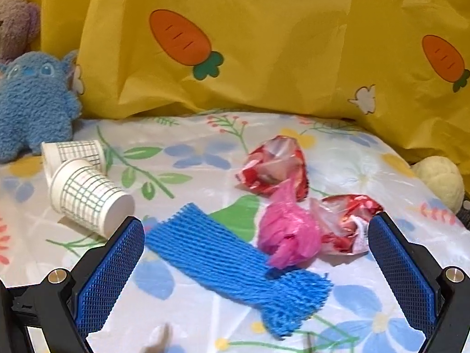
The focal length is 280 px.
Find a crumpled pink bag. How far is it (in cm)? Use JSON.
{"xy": [289, 232], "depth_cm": 22.7}
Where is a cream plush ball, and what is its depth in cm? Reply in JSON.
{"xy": [444, 180], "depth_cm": 43.7}
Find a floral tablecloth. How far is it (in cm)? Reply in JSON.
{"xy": [214, 316], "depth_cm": 18.5}
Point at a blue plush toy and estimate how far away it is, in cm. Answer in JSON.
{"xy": [28, 107], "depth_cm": 32.0}
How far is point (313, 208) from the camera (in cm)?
27.2
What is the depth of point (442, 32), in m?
0.47
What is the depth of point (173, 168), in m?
0.37
